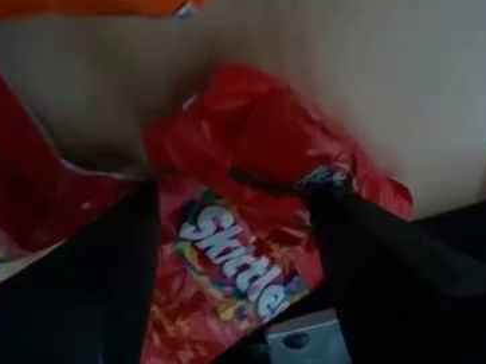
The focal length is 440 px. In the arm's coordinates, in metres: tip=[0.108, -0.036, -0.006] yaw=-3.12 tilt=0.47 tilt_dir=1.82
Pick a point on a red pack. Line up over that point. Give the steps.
Red pack: pixel (239, 250)
Where the gripper would land: (230, 198)
Gap right in the image ≈ 0.001 m
Gap up in the image ≈ -0.008 m
Image right, in the arm's axes = (cos(yaw), sin(yaw)) = (cos(-3.12), sin(-3.12)) = (-1.000, -0.022)
Image up, in the arm's axes = (-sin(yaw), cos(yaw)) = (0.022, -1.000)
Move = gap right * image right + gap up * image up = 0.001 * (-1.000, -0.022) + (-0.008) * (0.022, -1.000) = (-0.001, 0.008) m
Goal = tip + move = (0.108, -0.036) + (-0.001, 0.008) = (0.107, -0.028) m
Length of the move = sqrt((-0.001)^2 + 0.008^2) = 0.008 m
Already lined up (within 0.02 m)? 0.008 < 0.02, so yes
